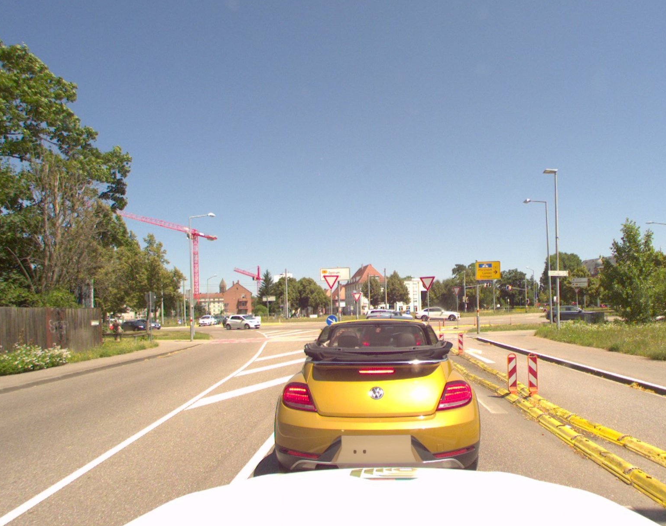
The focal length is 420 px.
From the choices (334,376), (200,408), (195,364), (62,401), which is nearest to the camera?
(334,376)

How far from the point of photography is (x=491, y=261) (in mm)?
25065

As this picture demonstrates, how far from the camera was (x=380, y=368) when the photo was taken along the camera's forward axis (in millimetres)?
3454

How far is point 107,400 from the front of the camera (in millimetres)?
8463

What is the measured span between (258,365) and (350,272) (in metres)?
13.7

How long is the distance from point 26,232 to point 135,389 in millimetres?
12215

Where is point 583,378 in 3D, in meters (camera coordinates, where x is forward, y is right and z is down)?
(8.28, 5.42, 2.45)

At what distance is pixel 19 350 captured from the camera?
14.3 metres

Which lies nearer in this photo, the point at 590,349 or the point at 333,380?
the point at 333,380

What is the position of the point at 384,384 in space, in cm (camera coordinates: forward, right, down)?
(333, 44, 99)

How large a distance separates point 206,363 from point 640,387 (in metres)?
12.7

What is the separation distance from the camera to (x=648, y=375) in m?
7.70

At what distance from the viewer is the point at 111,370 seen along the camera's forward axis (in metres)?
14.4

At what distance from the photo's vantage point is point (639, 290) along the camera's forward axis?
21.1 meters

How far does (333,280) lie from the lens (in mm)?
21596

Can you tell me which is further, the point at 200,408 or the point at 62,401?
the point at 62,401

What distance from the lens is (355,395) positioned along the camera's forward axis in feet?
10.7

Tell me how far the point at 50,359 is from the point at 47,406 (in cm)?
758

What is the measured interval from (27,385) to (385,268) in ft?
221

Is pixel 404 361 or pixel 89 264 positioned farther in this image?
pixel 89 264

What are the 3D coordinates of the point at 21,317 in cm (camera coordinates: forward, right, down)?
(1513, -1020, 188)

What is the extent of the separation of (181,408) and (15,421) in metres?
2.54

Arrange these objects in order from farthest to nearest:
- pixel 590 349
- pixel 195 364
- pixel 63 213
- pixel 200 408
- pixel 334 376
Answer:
pixel 63 213
pixel 195 364
pixel 590 349
pixel 200 408
pixel 334 376
